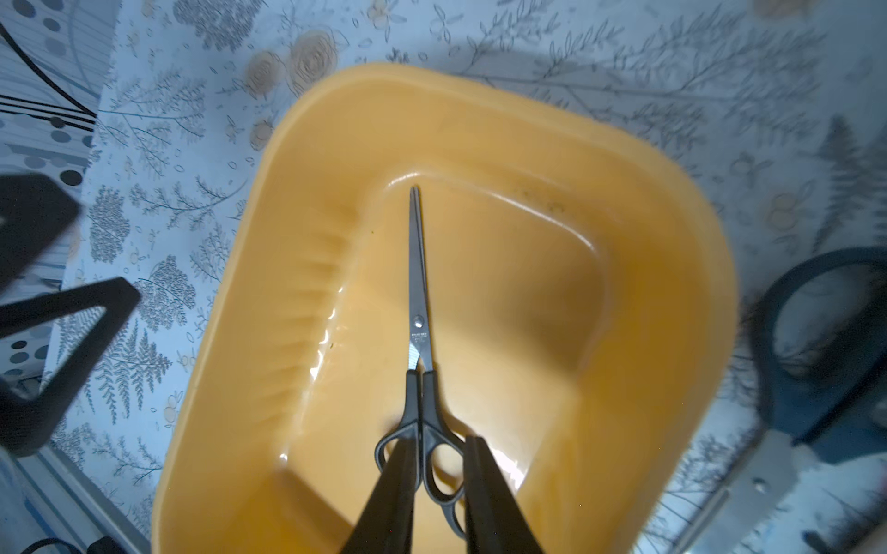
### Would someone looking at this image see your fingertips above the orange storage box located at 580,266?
nope

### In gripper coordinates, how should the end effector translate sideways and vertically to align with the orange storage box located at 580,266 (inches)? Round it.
3 right, 1 up

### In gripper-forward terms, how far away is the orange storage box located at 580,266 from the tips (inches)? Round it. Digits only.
3

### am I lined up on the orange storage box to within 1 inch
nope

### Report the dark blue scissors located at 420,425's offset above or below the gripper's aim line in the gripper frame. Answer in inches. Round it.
2 down

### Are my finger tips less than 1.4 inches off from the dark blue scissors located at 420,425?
nope

